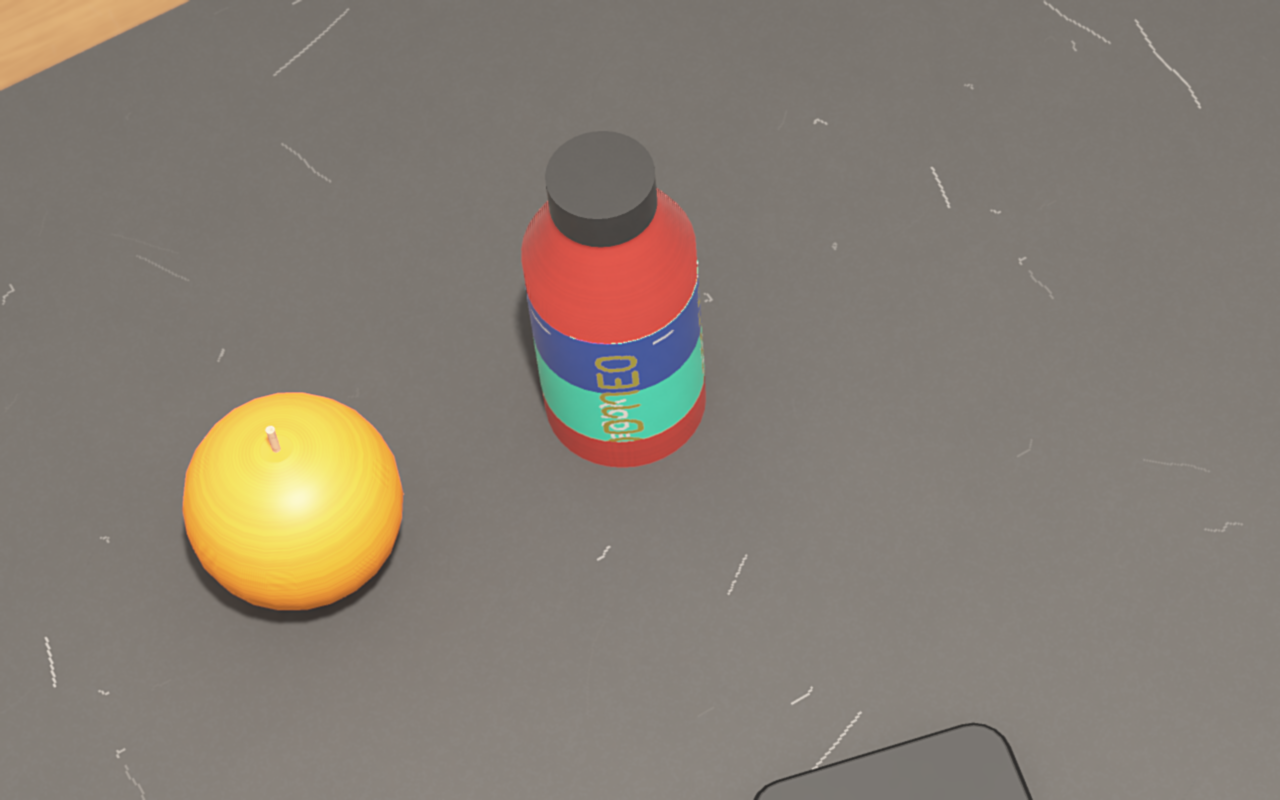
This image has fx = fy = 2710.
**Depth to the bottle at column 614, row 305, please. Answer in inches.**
29.4 inches

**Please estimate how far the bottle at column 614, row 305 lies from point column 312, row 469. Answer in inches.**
3.8 inches

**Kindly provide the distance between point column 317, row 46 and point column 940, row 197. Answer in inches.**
8.6 inches

